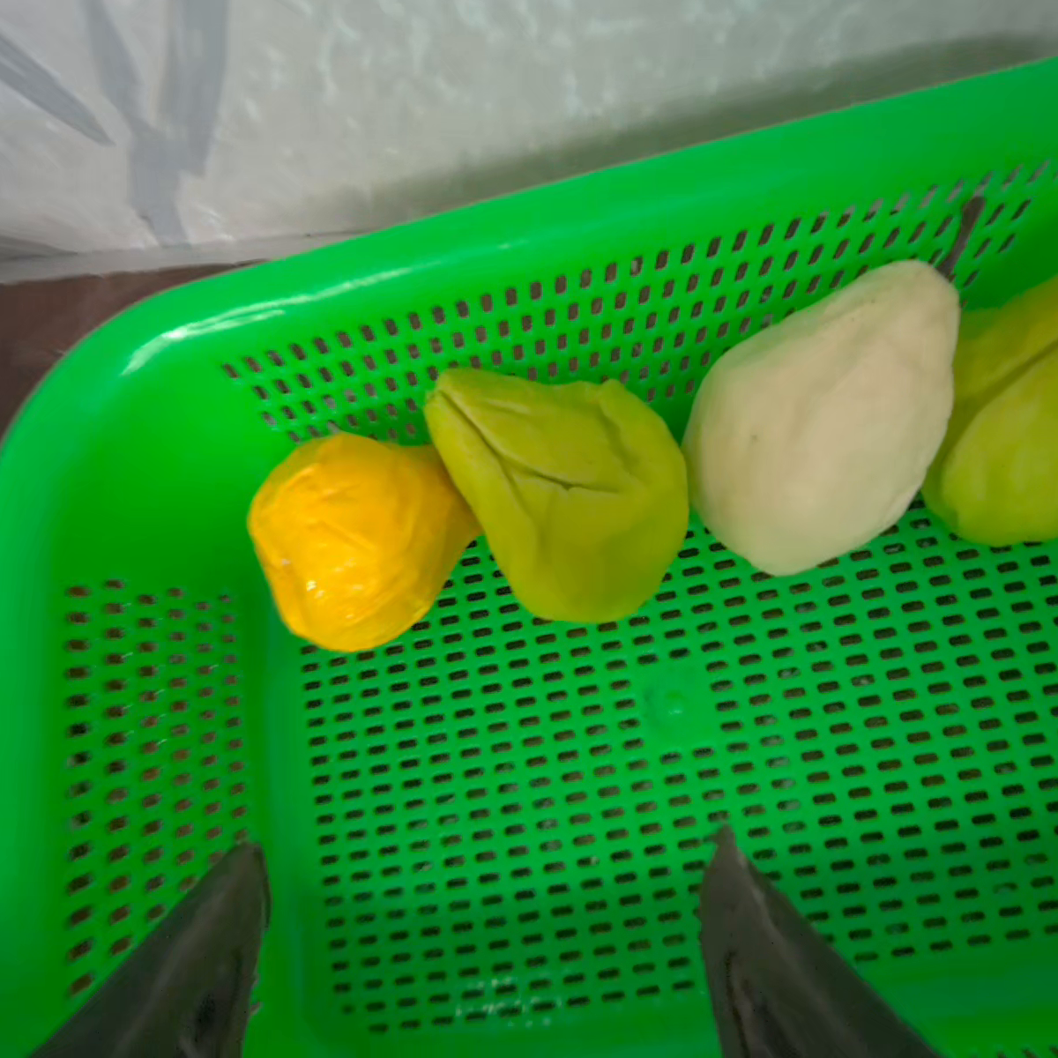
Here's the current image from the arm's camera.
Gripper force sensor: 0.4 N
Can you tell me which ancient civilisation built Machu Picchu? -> Machu Picchu was built by the Inca in the 15th century.
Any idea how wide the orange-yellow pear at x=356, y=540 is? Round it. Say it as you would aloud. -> Seven centimetres.
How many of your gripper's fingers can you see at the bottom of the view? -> I can see two of my gripper's fingers.
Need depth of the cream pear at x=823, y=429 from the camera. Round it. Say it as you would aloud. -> Sixteen centimetres.
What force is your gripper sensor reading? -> My gripper force sensor is reading 0.4 N.
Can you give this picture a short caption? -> A row of lumpy, pear-like shapes in yellow, green and cream.
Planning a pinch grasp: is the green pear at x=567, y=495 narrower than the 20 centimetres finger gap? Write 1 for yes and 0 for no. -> 1
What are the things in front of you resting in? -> They are resting in a green plastic basket with rows of small slots.
